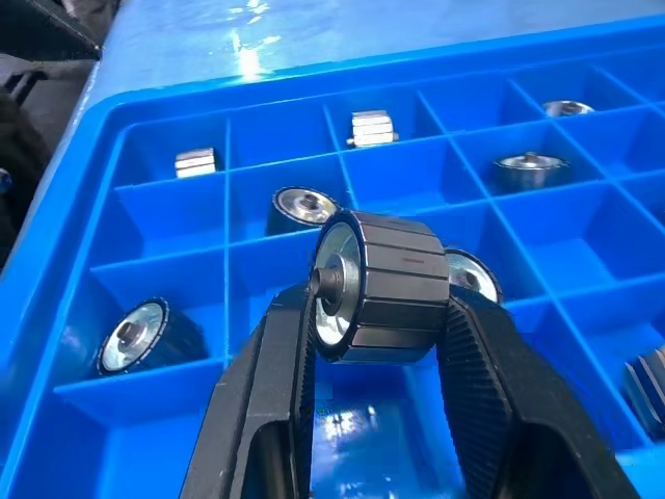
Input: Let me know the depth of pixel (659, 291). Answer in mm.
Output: 137 mm
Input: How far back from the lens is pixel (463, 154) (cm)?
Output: 19.0 cm
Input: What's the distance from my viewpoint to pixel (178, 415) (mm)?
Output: 138 mm
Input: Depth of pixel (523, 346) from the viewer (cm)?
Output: 7.0 cm
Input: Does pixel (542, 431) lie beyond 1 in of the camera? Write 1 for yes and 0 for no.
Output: 1
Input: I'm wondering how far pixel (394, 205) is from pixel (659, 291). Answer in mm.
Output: 108 mm
